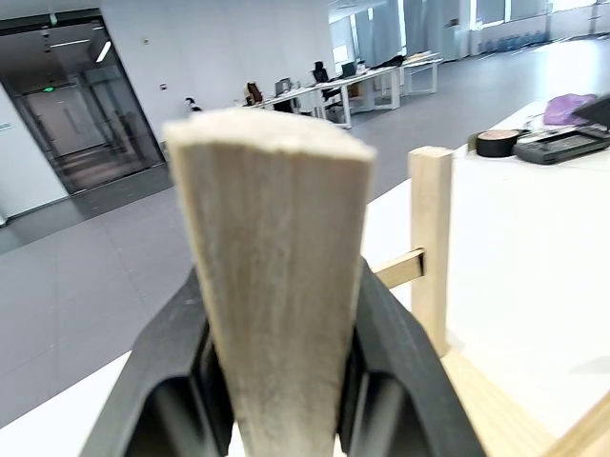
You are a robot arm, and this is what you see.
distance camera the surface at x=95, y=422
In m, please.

about 0.049 metres

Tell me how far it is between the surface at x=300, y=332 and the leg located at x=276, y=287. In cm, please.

about 1.1 centimetres

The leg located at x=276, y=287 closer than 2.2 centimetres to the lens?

no

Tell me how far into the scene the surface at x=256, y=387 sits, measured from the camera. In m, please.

about 0.060 metres

